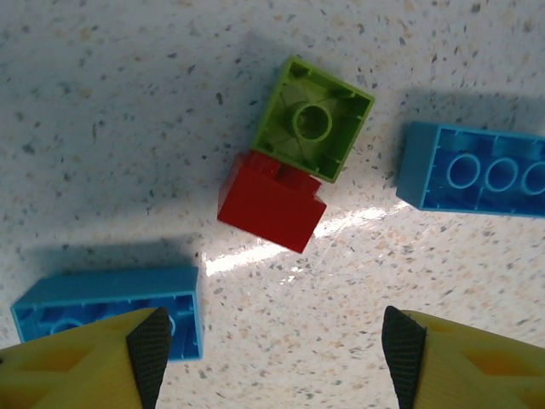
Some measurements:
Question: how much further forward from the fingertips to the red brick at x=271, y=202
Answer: Roughly 0.028m ahead of the tips.

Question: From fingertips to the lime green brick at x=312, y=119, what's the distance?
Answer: About 0.070m straight-line.

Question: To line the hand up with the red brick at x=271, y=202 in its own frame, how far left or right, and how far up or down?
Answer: It's 0.002m to the left and 0.025m up in the gripper's frame.

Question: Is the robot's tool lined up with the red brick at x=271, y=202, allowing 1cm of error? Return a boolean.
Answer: False

